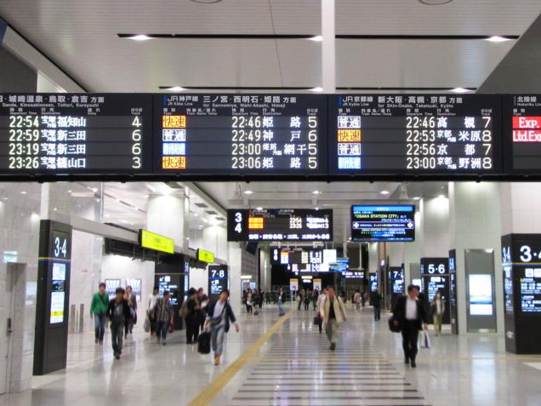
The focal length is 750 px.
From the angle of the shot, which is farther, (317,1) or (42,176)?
(317,1)

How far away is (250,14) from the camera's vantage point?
32.3ft

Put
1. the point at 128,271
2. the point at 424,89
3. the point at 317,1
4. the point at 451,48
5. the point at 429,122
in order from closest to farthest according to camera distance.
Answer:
the point at 429,122, the point at 317,1, the point at 451,48, the point at 424,89, the point at 128,271

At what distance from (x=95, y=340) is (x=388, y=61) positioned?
11460 mm

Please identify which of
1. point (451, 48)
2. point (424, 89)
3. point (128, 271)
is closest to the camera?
point (451, 48)

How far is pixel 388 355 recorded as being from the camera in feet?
53.5

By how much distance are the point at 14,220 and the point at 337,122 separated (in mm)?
6416

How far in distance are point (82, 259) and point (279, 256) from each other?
2912 cm

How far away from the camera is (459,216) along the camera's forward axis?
73.7ft

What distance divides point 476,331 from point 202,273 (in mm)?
20632

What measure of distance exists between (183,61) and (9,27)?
274cm

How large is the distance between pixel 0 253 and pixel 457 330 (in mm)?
15535

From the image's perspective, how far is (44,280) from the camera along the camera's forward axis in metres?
12.8

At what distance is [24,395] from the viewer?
36.5 ft

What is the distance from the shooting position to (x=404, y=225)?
2457 centimetres

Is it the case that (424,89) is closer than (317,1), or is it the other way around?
(317,1)

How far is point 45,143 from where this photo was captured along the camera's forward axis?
637cm

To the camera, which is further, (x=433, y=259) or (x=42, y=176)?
(x=433, y=259)

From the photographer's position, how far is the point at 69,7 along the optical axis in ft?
31.8

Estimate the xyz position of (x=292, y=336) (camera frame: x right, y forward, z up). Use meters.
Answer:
(0.67, 22.79, -4.03)

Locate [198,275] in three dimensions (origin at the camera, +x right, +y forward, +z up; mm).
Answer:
(-3783, 40205, -3814)

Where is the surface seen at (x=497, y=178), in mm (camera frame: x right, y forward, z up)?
(1946, 6284, 210)

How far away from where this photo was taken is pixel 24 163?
6346 mm
